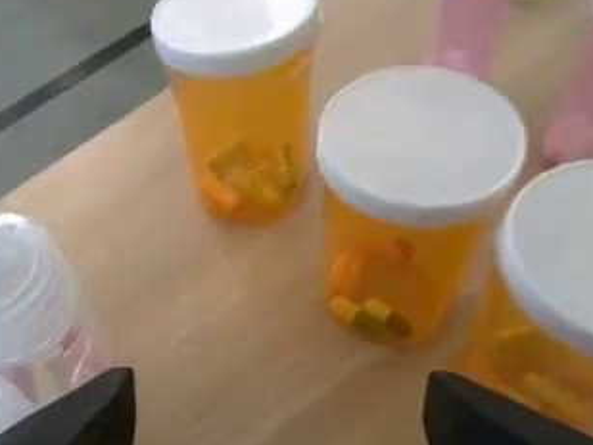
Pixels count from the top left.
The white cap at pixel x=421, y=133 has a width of 0.044 metres.
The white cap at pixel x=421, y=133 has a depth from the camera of 0.136 metres.
